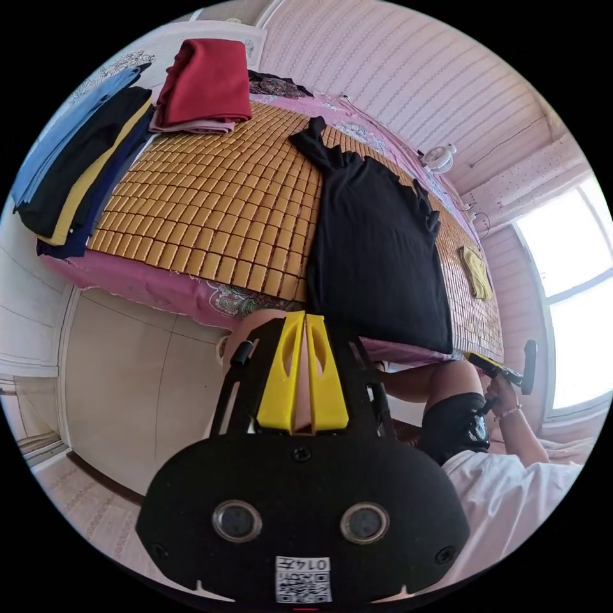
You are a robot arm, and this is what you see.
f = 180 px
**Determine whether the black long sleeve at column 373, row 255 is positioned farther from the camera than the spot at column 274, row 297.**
Yes

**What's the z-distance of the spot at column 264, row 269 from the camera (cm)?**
~33.4cm

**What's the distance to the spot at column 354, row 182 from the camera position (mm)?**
~523mm

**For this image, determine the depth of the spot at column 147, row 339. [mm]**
~690mm

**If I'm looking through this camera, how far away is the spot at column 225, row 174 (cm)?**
~34.9cm

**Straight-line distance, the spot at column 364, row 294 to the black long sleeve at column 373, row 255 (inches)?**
~5.1in

